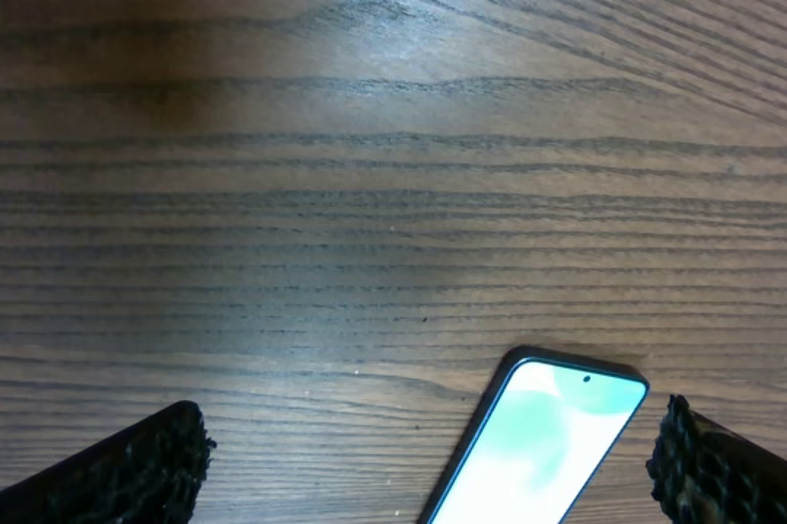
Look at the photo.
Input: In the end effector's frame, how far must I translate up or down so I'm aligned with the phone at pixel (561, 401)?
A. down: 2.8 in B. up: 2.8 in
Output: A
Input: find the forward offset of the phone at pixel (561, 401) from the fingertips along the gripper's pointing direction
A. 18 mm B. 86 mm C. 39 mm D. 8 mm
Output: B
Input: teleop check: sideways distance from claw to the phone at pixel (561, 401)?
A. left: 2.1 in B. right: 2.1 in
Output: B
